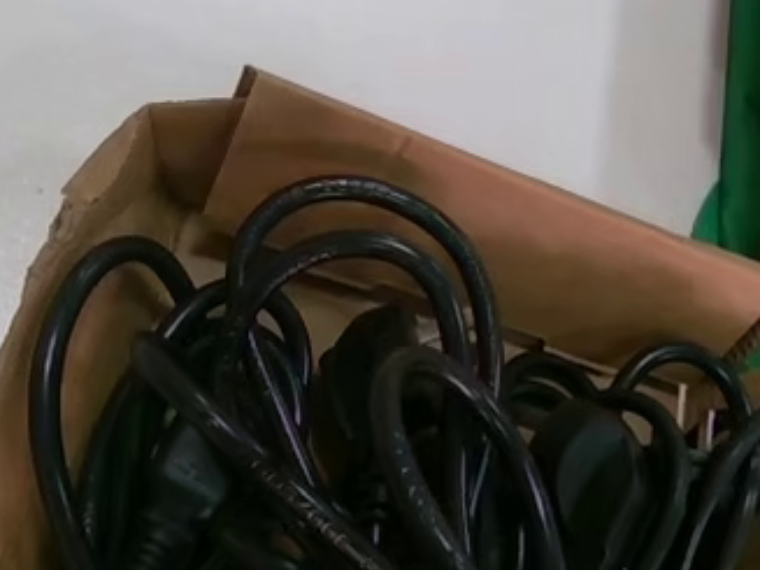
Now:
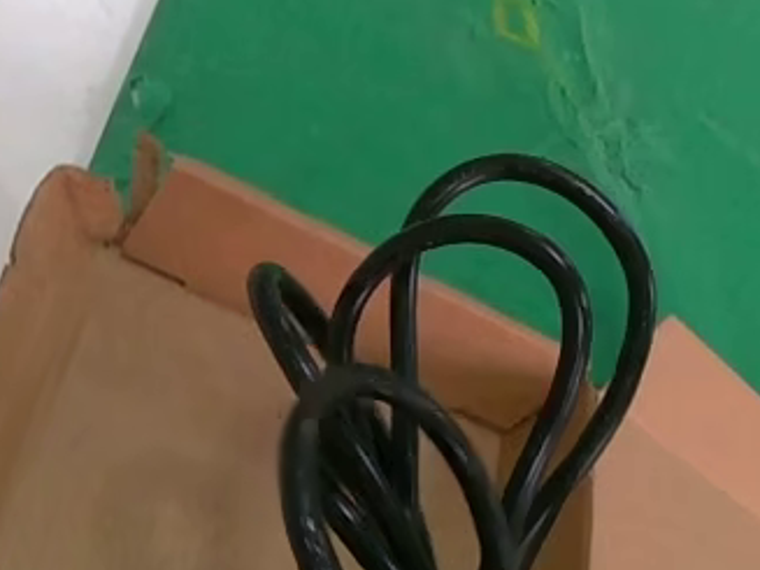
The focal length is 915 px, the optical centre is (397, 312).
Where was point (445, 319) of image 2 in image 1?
out of view
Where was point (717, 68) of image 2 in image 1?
out of view
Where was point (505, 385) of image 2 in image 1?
out of view
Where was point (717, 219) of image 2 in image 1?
out of view
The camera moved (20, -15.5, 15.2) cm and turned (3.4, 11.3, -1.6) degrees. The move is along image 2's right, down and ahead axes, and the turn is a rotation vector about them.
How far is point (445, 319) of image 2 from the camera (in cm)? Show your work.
Same point in image 1: out of view, so can't triangulate
Depth ≈ 33.2 cm
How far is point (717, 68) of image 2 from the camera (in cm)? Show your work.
Same point in image 1: out of view, so can't triangulate
Depth ≈ 59.6 cm
